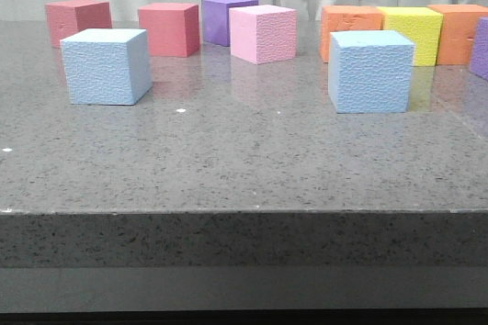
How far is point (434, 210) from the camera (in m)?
0.26
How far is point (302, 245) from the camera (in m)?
0.26
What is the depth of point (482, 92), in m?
0.47
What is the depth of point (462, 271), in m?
0.29
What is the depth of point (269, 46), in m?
0.55
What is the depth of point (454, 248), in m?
0.26
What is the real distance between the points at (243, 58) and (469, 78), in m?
0.26
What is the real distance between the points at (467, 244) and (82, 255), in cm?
22.6
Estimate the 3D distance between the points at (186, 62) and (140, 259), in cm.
36.1
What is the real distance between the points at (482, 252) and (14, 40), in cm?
87.7
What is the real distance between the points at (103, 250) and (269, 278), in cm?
10.6
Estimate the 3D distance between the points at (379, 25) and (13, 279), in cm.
44.3
